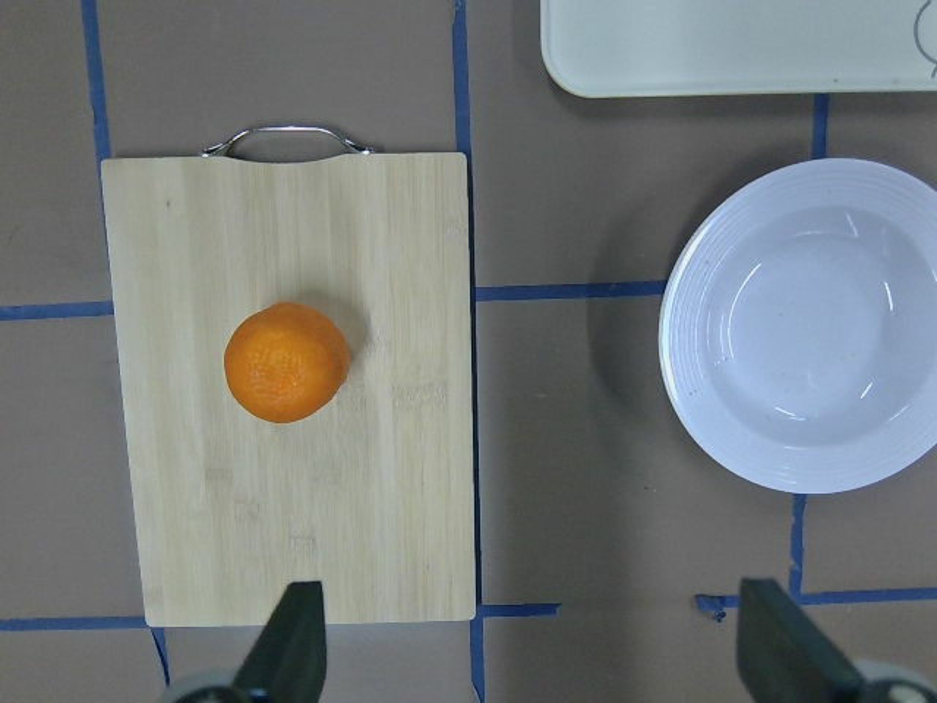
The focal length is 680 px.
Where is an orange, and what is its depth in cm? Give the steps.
Pixel: (287, 358)
Endpoints: (242, 404), (329, 317)
Apparent span = sqrt((329 - 242)^2 + (404 - 317)^2) = 123 px
Actual span: about 7.4 cm
Depth = focal length * actual span / apparent span = 680 * 7.4 / 123 = 40.9 cm
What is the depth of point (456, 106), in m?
0.451
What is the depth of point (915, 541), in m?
0.508
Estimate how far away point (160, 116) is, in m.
0.449
